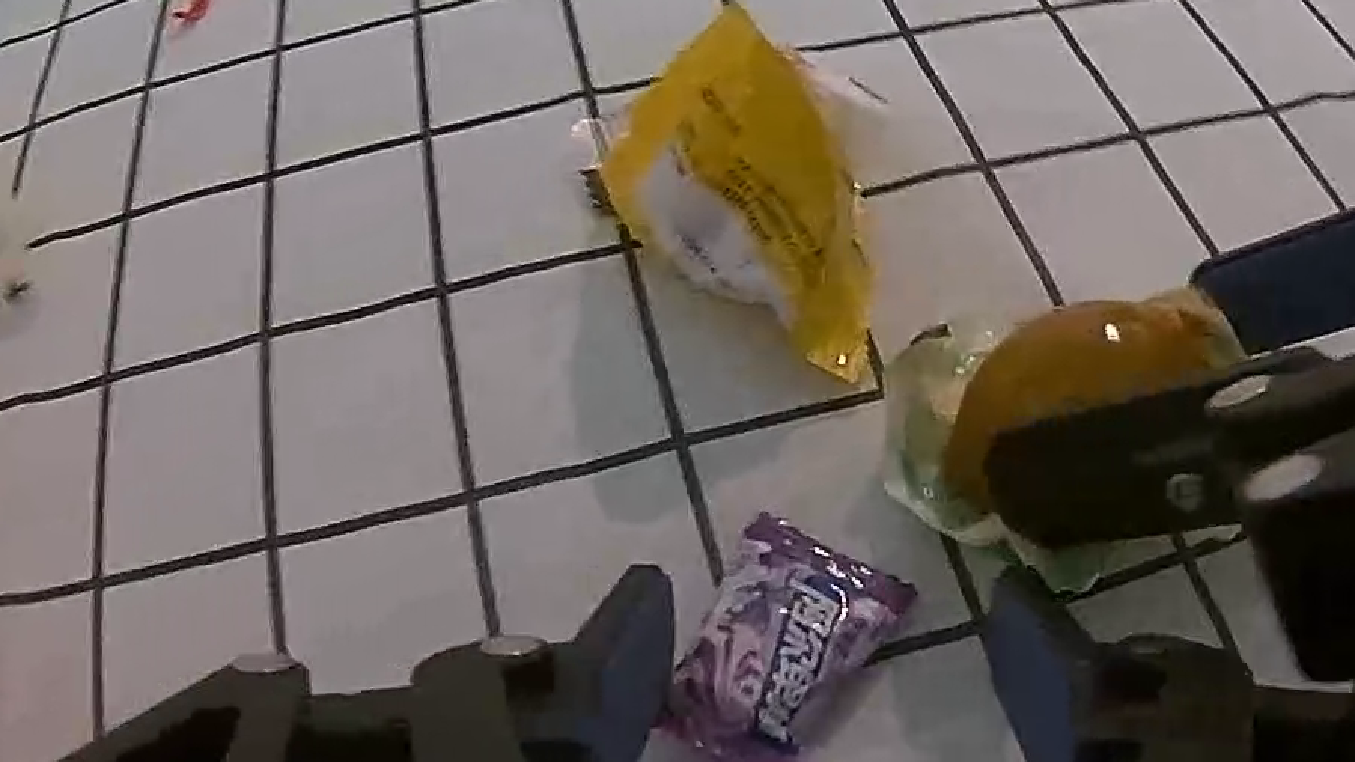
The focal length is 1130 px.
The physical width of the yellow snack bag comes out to 3.6 centimeters.
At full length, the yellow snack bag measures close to 5.2 centimeters.
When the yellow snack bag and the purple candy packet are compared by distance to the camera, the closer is the purple candy packet.
